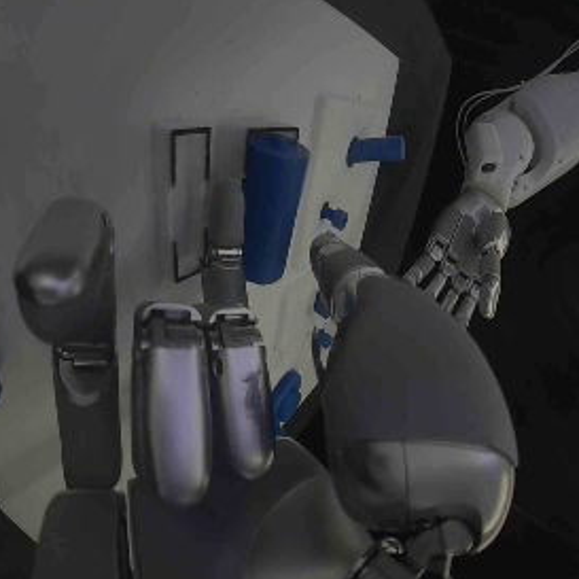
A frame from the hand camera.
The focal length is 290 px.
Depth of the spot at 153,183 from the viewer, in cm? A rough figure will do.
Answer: Its depth is about 11 cm.
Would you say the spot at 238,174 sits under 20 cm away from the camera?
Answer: Yes.
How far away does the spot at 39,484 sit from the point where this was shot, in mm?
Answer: Somewhere near 88 mm.
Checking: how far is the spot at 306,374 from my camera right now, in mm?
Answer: Close to 368 mm.
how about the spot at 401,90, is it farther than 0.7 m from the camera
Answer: No.
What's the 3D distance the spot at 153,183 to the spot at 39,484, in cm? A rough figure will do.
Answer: Roughly 12 cm.
